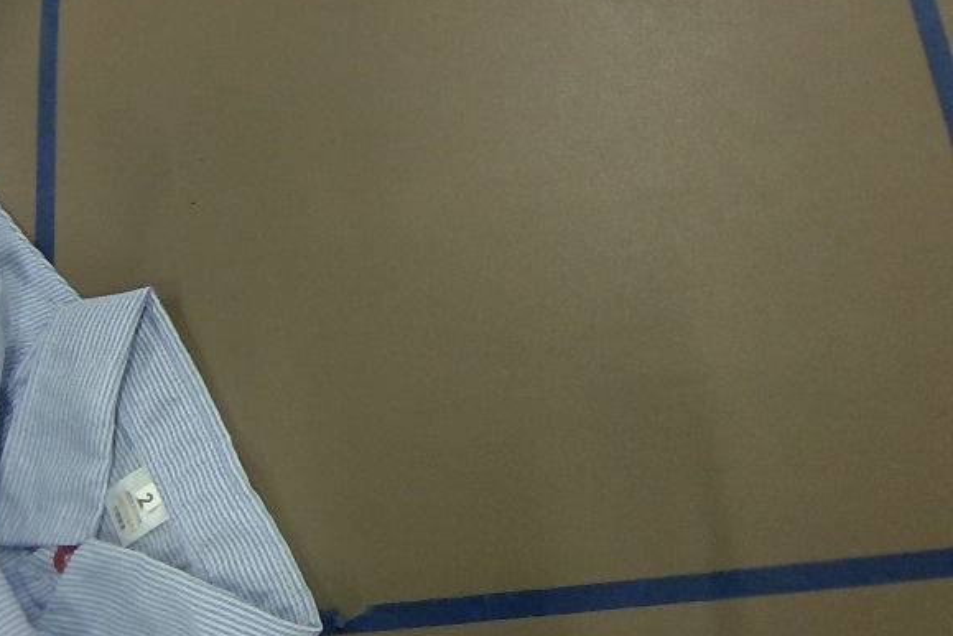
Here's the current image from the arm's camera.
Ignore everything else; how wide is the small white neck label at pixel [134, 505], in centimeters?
roughly 2.4 centimeters
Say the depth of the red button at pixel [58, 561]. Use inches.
roughly 12.4 inches
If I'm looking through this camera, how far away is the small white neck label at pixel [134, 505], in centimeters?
roughly 31.7 centimeters
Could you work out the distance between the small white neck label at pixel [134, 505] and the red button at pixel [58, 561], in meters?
roughly 0.038 meters
